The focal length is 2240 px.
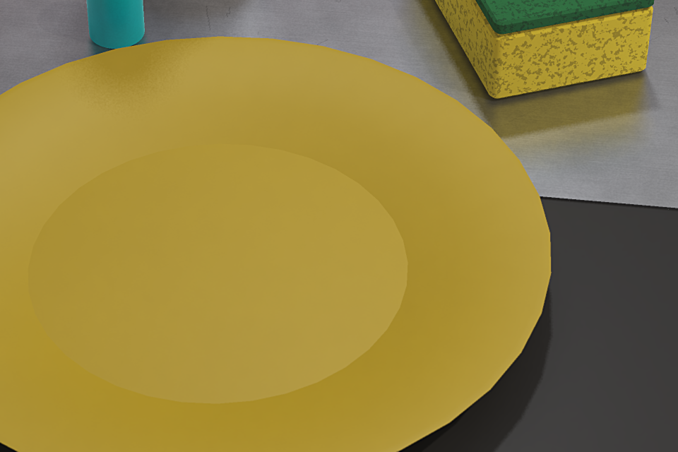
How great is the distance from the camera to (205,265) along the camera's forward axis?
31.24 inches

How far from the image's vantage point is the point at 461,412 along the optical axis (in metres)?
0.724

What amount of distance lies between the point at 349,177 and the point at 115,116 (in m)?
0.093

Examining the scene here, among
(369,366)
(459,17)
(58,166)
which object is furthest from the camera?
(459,17)

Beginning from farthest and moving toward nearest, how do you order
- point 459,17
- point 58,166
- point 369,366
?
point 459,17 → point 58,166 → point 369,366

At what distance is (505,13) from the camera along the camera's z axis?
2.784ft

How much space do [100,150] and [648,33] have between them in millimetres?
217

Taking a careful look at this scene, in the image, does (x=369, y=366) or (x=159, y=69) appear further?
(x=159, y=69)

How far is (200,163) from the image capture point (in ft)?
2.739

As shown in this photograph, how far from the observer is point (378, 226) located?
31.87 inches

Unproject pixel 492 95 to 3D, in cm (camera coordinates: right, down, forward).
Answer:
(5.9, -5.0, 86.8)

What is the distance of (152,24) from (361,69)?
0.322 feet

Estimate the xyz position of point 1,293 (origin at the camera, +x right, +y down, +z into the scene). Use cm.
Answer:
(-11.7, 2.3, 77.7)

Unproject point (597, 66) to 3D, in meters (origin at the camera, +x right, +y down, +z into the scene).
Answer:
(0.101, -0.062, 0.873)

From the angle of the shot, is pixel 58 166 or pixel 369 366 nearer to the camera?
pixel 369 366

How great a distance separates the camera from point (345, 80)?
856mm

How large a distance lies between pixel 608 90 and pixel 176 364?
0.223 meters

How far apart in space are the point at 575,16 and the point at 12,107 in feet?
0.708

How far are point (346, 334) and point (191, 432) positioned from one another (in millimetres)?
73

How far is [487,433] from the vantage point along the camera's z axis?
0.741 meters

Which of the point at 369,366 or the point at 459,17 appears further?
the point at 459,17

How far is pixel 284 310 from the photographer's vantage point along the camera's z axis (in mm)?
777

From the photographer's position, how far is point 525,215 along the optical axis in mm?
796
